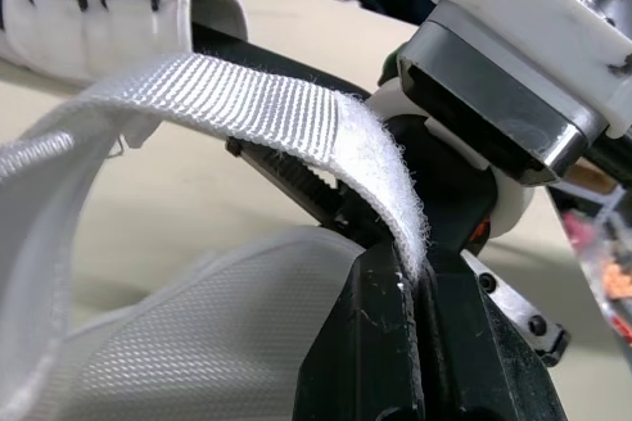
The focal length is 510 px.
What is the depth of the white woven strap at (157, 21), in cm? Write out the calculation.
Physical span: about 14.0 cm
Edge pixels: (4, 21), (245, 21)
Apparent span = 245 - 4 = 241 px
Distance from the camera = focal length * physical span / apparent span = 510 * 14.0 / 241 = 29.6 cm
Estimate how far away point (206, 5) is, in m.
0.336
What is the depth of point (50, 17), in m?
0.276
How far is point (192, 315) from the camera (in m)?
0.106
